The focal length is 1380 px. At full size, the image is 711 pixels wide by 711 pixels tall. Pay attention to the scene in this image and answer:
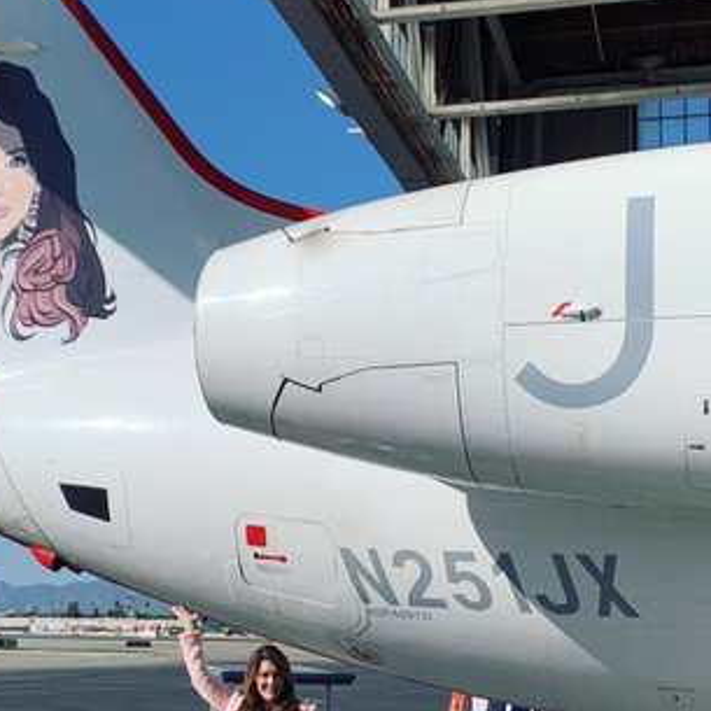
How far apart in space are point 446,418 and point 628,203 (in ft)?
2.98

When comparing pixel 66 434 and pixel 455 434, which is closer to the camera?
pixel 455 434

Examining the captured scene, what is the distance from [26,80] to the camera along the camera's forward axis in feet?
22.0

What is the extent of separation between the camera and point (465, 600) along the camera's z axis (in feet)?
18.1

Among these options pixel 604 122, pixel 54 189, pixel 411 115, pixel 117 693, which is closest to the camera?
pixel 54 189

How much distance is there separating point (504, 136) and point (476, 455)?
39.4 feet

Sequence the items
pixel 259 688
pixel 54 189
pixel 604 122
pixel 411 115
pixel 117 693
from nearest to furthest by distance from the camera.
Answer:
pixel 259 688 < pixel 54 189 < pixel 411 115 < pixel 604 122 < pixel 117 693

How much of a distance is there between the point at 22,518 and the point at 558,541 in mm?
2474

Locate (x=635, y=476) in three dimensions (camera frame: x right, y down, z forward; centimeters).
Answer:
(90, 39, 446)

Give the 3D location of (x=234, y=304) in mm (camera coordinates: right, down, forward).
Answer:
(-436, -182, 4965)

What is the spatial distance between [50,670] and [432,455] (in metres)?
41.5

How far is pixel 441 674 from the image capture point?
5.82m

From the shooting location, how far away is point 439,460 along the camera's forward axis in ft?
15.5

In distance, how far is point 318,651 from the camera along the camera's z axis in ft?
19.2

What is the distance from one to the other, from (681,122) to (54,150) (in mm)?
10213

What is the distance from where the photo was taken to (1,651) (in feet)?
212

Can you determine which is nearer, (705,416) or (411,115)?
(705,416)

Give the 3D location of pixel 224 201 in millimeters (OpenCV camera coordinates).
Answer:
(-627, -734, 6654)

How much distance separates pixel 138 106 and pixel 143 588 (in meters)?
2.30

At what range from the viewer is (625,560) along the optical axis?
5315 mm

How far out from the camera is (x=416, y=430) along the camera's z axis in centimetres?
466

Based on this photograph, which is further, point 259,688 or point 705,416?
point 259,688

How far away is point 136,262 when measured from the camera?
6540mm
